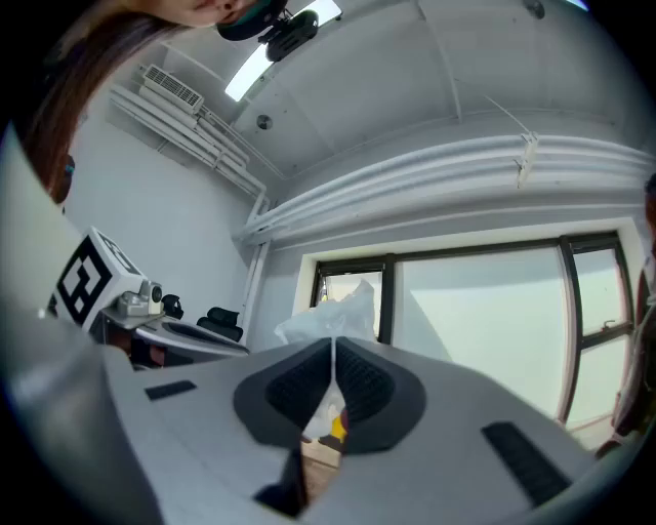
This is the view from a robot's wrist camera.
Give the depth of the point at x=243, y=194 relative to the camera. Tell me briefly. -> 7.0 feet from the camera.
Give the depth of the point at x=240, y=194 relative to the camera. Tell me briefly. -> 6.9 feet from the camera.
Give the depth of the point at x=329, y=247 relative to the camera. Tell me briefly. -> 5.2 feet from the camera.
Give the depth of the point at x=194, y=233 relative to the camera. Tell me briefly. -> 5.1 feet from the camera.
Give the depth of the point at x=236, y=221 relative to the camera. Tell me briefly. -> 6.7 feet from the camera.
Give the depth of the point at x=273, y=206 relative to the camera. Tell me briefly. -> 7.7 feet from the camera.
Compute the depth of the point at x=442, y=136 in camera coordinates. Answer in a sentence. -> The camera is 3.6 feet from the point at x=442, y=136.
